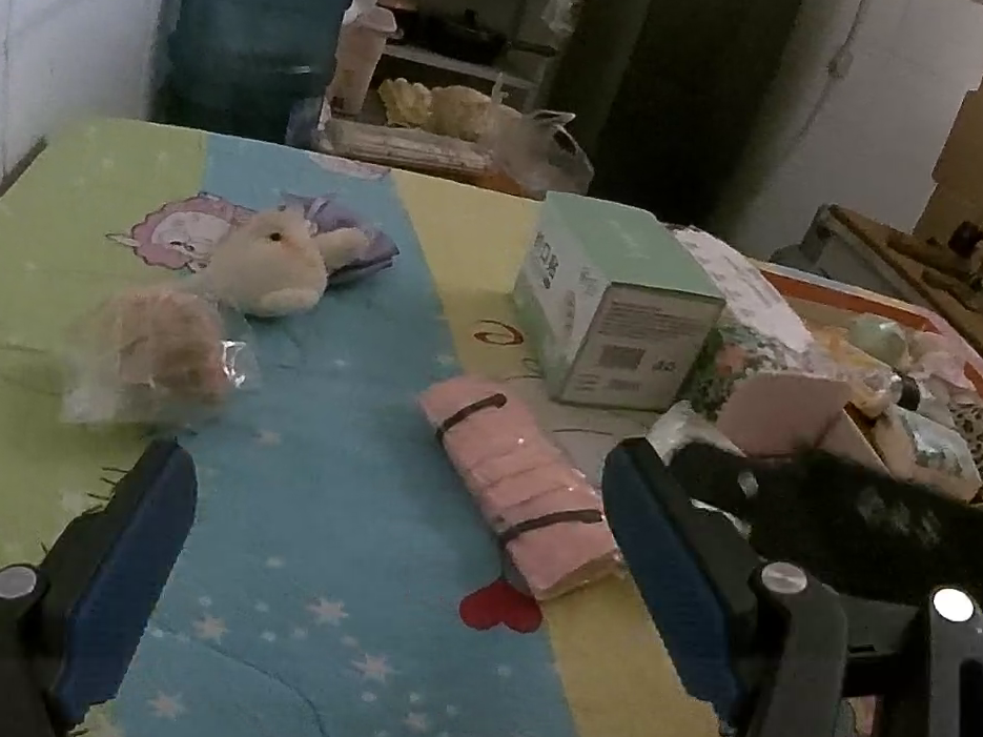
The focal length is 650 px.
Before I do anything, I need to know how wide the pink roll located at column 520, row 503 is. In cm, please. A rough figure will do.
4 centimetres
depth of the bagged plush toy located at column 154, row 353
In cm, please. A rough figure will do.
19 centimetres
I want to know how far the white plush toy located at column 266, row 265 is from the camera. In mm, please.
262 millimetres
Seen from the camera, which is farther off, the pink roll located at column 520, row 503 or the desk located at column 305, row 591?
the pink roll
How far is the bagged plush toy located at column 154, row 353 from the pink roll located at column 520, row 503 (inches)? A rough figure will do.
5 inches
